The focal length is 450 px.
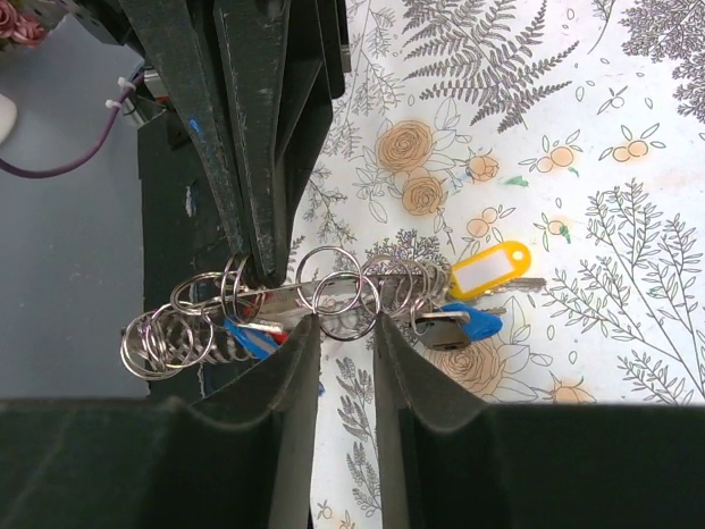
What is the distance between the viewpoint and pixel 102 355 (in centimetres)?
36.7

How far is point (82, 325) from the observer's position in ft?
1.288

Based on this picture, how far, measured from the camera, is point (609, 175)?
23.7 centimetres

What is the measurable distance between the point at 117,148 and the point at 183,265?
18.8cm

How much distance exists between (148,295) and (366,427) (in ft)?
0.719

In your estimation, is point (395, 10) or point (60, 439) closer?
point (60, 439)

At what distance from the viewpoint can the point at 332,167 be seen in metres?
0.321

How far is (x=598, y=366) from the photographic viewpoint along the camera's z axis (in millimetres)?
212

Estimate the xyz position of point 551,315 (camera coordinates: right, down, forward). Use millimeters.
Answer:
(102, 26, 228)

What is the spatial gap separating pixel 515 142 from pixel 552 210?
0.163 ft

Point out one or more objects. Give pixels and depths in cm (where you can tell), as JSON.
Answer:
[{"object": "yellow tag", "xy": [487, 269], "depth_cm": 24.7}, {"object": "flat silver key blade", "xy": [295, 293], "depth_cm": 14.9}, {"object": "red cap", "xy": [279, 337]}, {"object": "keyring", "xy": [349, 305]}]

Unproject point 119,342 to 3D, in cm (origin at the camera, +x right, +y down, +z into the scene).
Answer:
(-19.2, 6.4, 36.3)

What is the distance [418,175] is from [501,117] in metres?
0.061

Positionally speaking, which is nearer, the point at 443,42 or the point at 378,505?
the point at 378,505

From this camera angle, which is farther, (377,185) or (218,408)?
(377,185)

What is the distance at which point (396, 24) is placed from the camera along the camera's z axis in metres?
0.338

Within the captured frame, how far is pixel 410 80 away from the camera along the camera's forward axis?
1.032 ft

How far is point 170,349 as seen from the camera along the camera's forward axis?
0.149 meters
